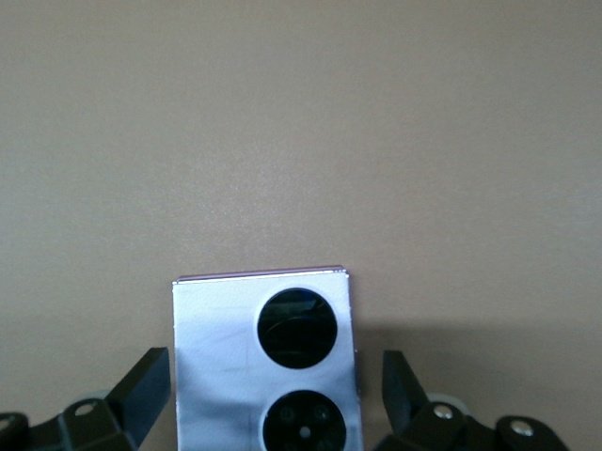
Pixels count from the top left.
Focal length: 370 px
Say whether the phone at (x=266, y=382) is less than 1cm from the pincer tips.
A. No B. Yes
A
